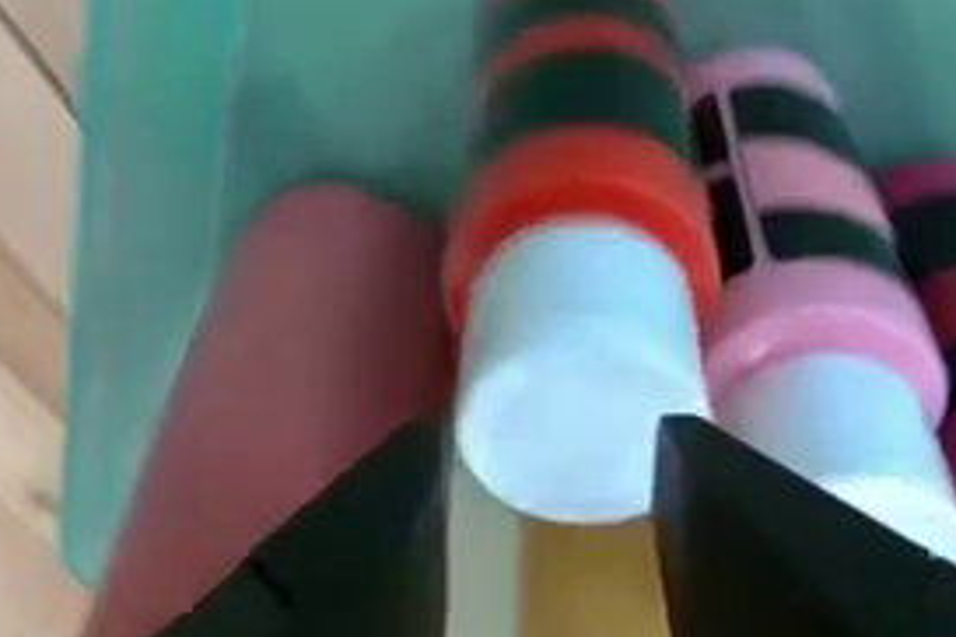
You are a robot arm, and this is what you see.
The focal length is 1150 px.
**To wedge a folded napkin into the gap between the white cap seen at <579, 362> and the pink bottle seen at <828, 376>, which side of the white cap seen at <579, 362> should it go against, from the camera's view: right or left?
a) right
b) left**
a) right

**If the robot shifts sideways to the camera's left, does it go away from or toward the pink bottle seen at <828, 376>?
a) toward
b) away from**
b) away from

